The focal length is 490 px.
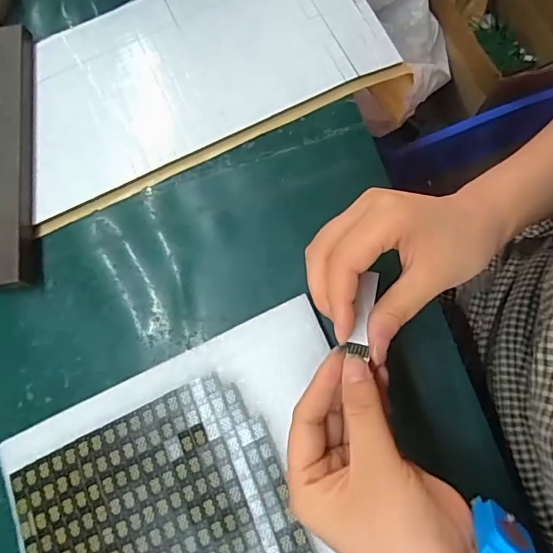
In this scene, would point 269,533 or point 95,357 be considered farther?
point 95,357

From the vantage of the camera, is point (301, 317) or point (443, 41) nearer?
point (301, 317)

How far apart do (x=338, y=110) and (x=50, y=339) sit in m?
0.263

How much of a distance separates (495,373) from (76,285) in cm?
31.8

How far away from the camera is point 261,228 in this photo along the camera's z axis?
1.165ft

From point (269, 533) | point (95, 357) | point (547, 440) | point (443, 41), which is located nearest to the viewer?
point (547, 440)

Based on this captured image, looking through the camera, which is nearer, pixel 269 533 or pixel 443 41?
pixel 269 533

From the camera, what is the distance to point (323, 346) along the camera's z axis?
12.97 inches

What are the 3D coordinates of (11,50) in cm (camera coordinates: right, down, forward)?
(-20.7, -17.9, 37.8)

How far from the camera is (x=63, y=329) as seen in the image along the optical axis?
36.1 centimetres

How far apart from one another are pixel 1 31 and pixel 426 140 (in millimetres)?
690

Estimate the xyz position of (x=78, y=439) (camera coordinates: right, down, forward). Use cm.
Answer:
(-11.8, 9.4, 33.2)

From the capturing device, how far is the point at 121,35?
0.384 meters

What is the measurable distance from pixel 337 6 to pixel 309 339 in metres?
0.272

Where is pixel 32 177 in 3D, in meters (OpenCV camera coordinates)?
(-0.179, -0.077, 0.373)

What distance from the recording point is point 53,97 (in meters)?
0.382

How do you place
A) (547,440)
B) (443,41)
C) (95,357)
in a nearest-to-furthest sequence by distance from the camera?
(547,440) < (95,357) < (443,41)

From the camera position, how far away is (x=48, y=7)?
0.412m

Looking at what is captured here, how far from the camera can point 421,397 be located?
1.073 feet

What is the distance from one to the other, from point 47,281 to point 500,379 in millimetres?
342

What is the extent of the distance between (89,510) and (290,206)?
221mm

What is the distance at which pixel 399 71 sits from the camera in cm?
37.3

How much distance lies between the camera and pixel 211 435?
1.063 ft
